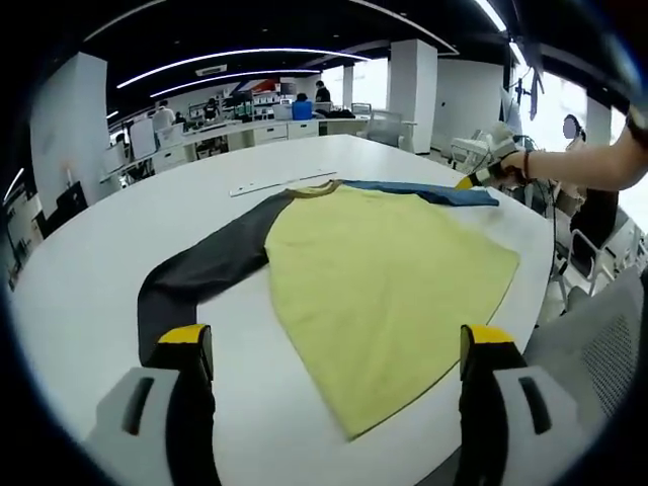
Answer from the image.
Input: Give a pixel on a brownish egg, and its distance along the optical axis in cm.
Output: I can't see the brownish egg here.
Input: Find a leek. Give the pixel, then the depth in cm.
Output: I don't see any leek in this image.
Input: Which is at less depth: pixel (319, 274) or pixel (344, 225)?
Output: Pixel (319, 274)
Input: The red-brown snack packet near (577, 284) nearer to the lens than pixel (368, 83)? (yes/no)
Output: I can't tell, because I don't see any red-brown snack packet.
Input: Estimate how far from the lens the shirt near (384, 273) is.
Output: Approx. 25.5 centimetres
